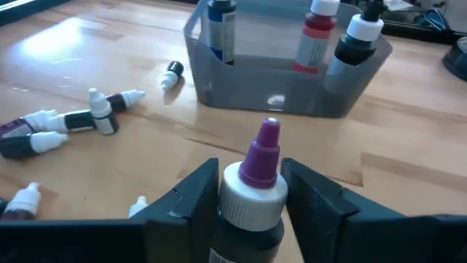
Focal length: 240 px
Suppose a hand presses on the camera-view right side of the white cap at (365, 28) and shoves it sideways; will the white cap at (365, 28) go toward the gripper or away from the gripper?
Toward the gripper
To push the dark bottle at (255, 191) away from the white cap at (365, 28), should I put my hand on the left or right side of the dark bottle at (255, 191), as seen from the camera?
Right
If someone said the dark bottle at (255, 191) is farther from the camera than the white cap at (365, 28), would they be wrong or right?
Wrong
